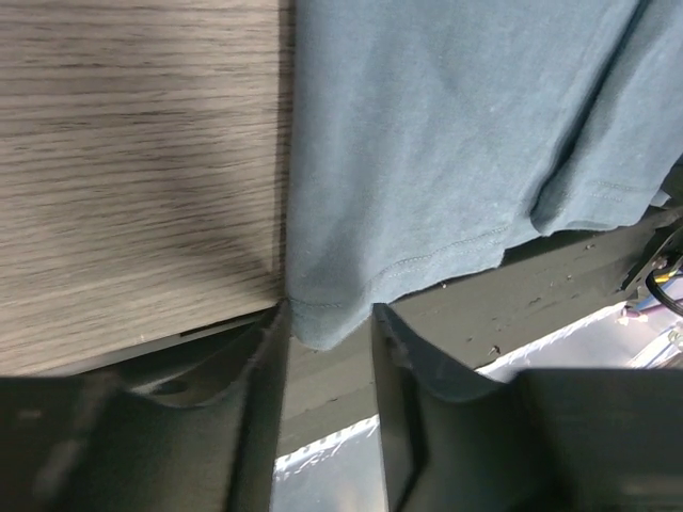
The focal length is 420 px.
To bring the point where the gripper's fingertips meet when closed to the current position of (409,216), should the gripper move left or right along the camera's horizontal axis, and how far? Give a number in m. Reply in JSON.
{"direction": "right", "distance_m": 0.027}

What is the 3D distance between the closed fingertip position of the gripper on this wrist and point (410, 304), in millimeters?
61

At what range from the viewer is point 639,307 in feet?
1.402

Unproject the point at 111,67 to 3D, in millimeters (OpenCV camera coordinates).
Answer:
(-45, -37, 80)

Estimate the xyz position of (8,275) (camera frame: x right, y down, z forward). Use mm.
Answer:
(-78, 4, 97)

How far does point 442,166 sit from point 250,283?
0.077m

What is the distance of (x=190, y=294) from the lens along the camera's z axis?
12.9 cm

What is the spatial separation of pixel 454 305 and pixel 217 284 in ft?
0.442

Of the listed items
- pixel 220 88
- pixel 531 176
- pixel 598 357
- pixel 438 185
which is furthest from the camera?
pixel 598 357

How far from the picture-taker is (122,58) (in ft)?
0.262

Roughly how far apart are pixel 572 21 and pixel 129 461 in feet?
0.528

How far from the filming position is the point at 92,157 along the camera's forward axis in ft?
0.292

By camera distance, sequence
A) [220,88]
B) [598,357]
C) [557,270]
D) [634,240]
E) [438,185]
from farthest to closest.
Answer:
[598,357]
[634,240]
[557,270]
[438,185]
[220,88]

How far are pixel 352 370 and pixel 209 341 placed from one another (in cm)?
8.5

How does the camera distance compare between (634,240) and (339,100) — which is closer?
(339,100)

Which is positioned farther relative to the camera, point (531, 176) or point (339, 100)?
point (531, 176)

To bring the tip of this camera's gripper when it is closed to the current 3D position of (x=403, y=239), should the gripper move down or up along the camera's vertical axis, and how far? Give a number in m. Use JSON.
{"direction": "up", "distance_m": 0.025}

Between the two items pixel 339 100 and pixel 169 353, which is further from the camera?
pixel 169 353

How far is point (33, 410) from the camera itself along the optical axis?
0.105ft

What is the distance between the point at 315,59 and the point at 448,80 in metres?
0.045

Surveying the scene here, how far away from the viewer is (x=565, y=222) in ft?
0.643

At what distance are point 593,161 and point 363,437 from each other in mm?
216

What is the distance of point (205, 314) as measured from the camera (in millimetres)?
138

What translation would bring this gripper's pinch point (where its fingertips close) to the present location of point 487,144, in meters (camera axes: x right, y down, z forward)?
(0.055, -0.059, 0.000)

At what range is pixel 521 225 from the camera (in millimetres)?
196

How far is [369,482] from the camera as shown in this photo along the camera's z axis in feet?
1.224

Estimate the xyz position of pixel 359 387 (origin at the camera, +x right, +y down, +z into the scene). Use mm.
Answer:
(9, 70, 227)
